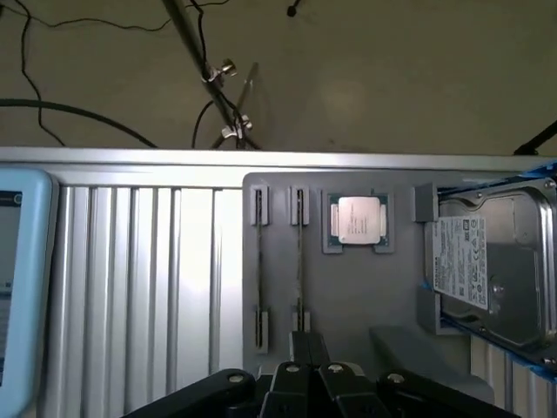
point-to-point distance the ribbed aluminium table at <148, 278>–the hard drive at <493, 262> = 28.4 cm.
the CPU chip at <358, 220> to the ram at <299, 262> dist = 6.4 cm.
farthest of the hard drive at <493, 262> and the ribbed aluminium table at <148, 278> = The ribbed aluminium table.
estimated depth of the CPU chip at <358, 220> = 30.5 cm.
